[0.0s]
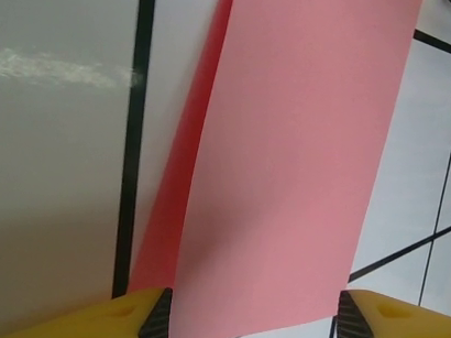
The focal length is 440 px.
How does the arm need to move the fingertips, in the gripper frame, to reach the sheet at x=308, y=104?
1.6 cm right, 2.6 cm up, 5.5 cm forward.
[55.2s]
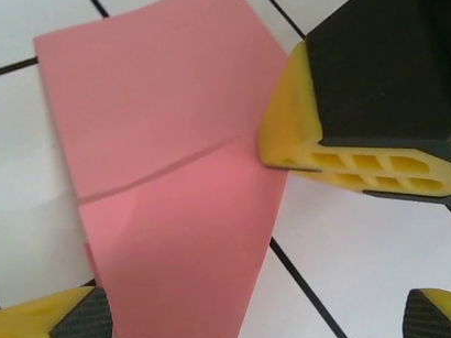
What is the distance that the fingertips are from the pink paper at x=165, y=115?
12.7 cm.
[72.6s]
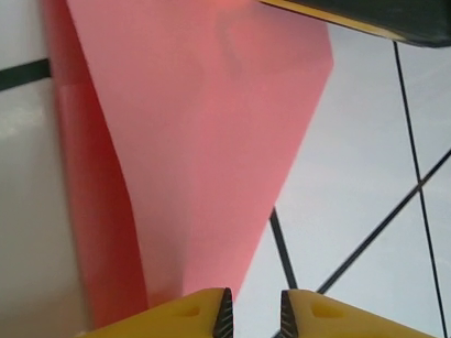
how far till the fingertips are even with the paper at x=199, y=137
3.8 cm.
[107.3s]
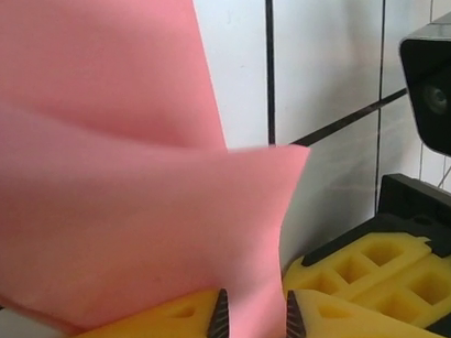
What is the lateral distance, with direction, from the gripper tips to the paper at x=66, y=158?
3.1 cm left.
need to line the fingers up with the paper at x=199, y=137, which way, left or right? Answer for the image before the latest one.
Left.
